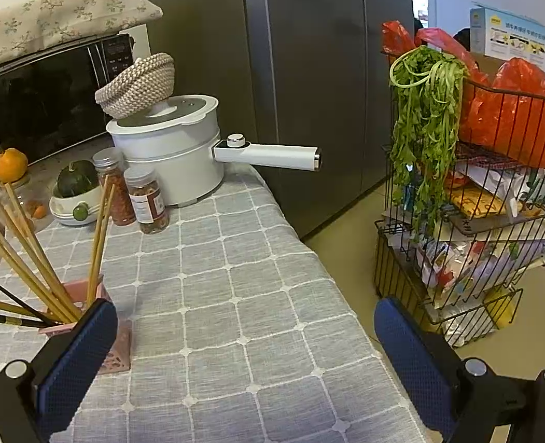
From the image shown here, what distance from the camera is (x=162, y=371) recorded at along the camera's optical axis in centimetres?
34.1

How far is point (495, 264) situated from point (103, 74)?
93.8 cm

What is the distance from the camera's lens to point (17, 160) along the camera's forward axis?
515 mm

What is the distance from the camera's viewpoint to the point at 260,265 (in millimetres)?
493

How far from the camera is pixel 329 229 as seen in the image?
1.090 metres

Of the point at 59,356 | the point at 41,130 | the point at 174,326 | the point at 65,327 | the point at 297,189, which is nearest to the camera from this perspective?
the point at 59,356

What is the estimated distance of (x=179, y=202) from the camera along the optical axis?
2.069ft

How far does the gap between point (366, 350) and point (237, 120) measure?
66.5cm

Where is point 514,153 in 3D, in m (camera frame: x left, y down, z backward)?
(-0.336, -0.089, -0.339)

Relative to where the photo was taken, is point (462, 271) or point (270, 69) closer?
point (462, 271)

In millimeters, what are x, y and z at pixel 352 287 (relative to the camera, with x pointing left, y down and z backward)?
(-226, 183, -864)

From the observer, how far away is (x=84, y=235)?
0.577 m

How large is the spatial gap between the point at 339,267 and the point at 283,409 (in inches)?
26.19

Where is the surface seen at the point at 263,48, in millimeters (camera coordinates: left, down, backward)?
(14, -380, -631)

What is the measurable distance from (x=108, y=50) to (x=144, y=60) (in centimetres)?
24.0

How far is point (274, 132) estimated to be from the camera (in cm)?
73.8

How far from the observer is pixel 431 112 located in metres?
0.344

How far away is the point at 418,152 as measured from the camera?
1.334 feet

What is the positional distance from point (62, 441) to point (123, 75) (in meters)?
0.600

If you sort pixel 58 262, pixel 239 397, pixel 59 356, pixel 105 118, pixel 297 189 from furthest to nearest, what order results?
pixel 297 189 → pixel 105 118 → pixel 58 262 → pixel 239 397 → pixel 59 356

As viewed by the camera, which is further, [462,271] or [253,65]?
[253,65]

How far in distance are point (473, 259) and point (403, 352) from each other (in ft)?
1.523

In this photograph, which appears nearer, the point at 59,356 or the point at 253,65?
the point at 59,356
